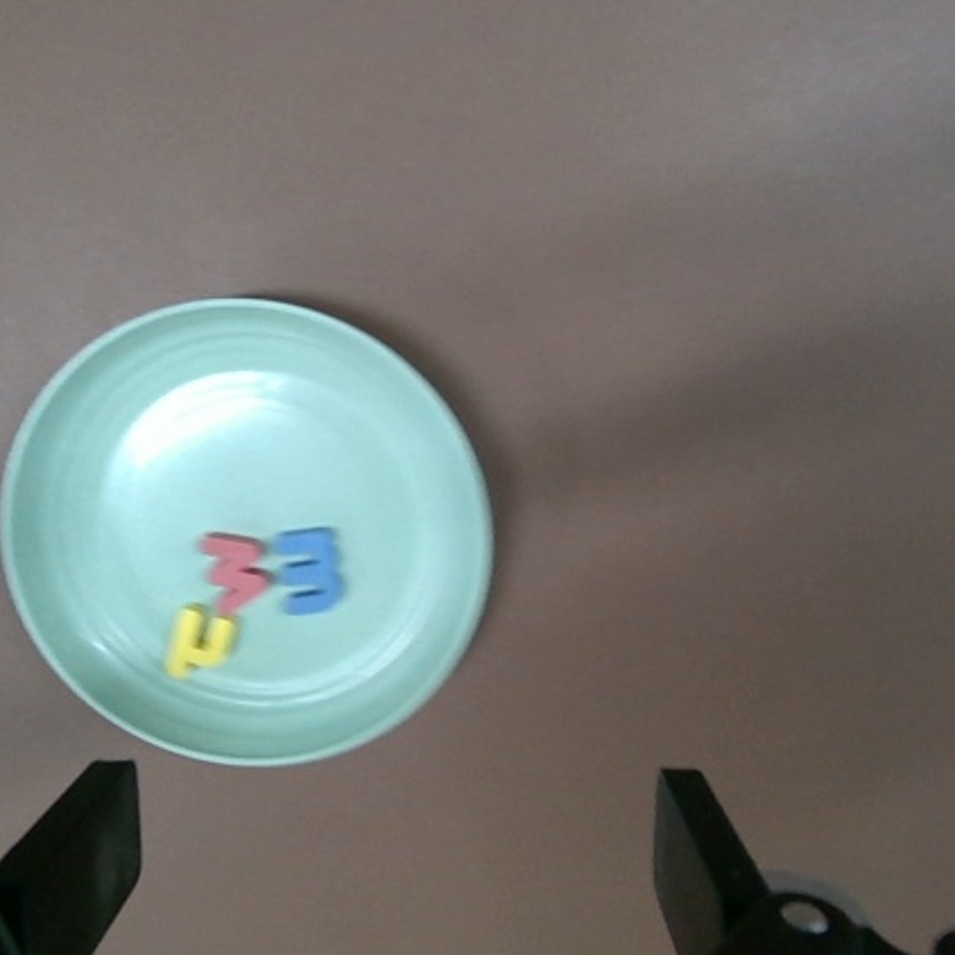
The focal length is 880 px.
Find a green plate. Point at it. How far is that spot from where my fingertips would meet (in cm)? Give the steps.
Where the fingertips would meet: pixel (400, 812), depth ≈ 16.4 cm
Green plate: pixel (259, 424), depth ≈ 37.1 cm
Forward = object depth − fingertip depth = 37.1 − 16.4 = 20.7 cm
Right of the fingertips ≈ -7.2 cm
Down from the fingertips ≈ -8.6 cm
Total distance = √(forward² + right² + down²) = √(20.7² + (-7.2)² + (-8.6)²) = 23.5 cm
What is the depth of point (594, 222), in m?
0.361
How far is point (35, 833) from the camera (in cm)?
12.3
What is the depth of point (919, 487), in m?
0.389
